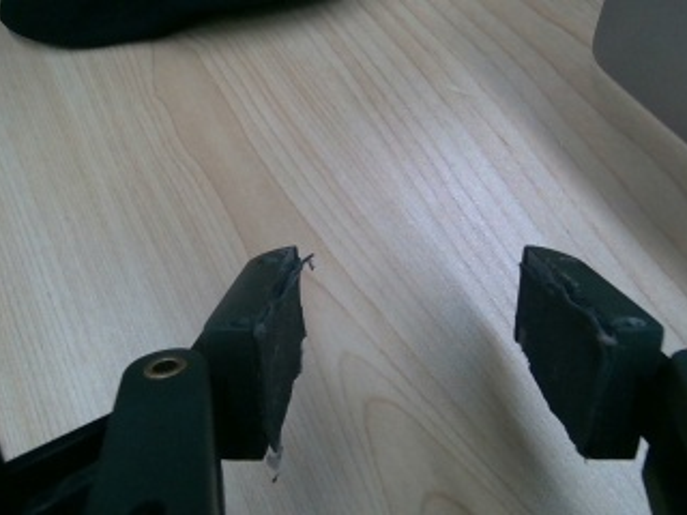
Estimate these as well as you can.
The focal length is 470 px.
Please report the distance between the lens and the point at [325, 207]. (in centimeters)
The point at [325, 207] appears at a camera distance of 15.8 centimetres.
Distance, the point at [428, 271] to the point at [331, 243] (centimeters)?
The segment joining the point at [428, 271] and the point at [331, 243] has a length of 3.3 centimetres.
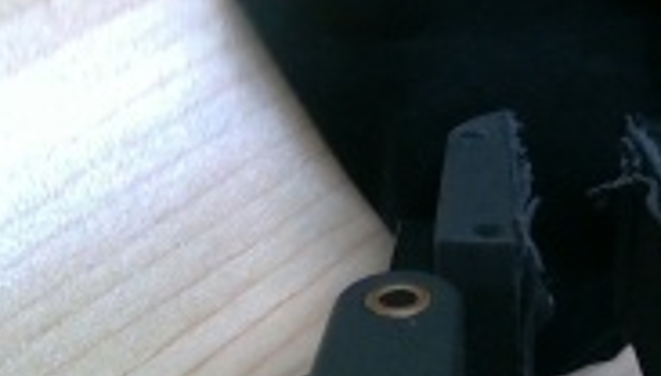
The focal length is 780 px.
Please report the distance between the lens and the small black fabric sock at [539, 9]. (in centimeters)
The small black fabric sock at [539, 9] appears at a camera distance of 9.9 centimetres.
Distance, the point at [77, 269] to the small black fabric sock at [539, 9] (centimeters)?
The segment joining the point at [77, 269] and the small black fabric sock at [539, 9] has a length of 7.4 centimetres.
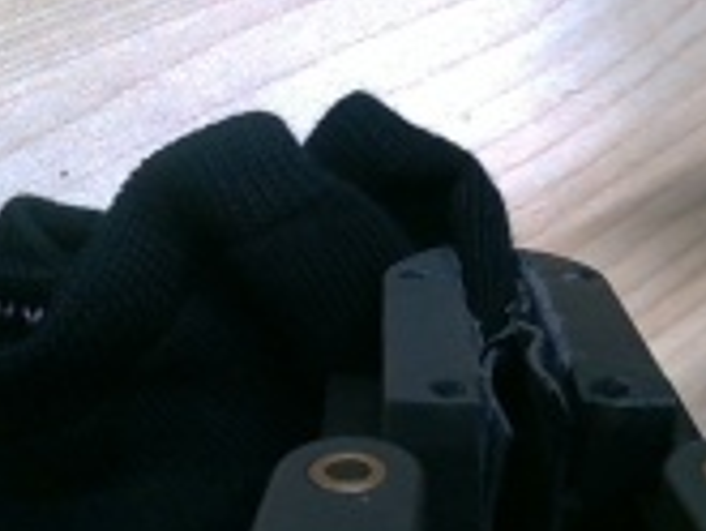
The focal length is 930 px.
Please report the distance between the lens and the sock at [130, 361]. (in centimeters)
The sock at [130, 361] appears at a camera distance of 9.1 centimetres.
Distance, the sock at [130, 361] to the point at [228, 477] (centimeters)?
The segment joining the sock at [130, 361] and the point at [228, 477] has a length of 1.6 centimetres.
